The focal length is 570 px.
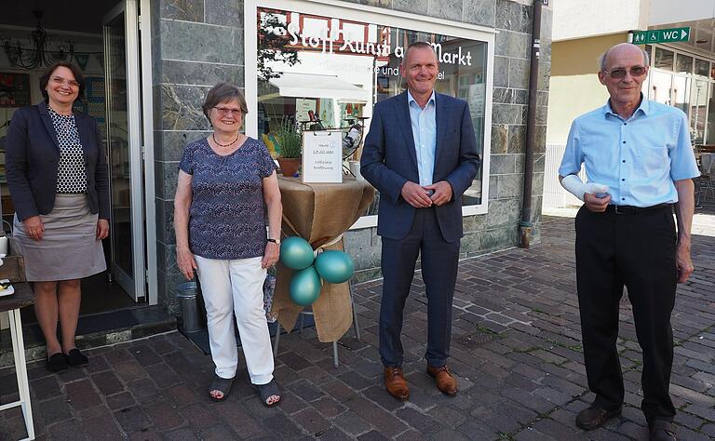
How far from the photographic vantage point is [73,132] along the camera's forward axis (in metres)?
3.51

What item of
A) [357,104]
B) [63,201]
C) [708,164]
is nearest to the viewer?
[63,201]

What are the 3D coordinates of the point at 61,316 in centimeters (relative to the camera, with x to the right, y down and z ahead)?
(-191, 62, 367)

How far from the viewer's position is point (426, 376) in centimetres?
357

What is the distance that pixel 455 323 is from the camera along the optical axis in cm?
455

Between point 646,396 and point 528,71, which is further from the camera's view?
point 528,71

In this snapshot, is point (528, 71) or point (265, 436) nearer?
point (265, 436)

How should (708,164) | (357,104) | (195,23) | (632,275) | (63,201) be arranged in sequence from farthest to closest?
(708,164), (357,104), (195,23), (63,201), (632,275)

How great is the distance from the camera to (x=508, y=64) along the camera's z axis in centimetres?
674

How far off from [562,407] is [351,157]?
113 inches

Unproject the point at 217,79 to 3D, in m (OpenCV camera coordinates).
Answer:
(-1.10, -1.11, 4.48)

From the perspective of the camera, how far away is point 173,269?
446 cm

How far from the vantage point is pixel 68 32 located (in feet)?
24.7

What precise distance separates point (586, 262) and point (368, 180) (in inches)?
50.3

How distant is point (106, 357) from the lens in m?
3.80

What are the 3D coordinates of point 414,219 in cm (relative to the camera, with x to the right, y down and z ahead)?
(32, -1, 323)

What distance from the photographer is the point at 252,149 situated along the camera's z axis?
3.12m

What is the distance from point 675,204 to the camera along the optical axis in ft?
9.14

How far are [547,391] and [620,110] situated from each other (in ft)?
5.57

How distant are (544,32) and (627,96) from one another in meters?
4.83

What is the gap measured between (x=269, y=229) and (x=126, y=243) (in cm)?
231

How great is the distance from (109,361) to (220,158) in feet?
5.54
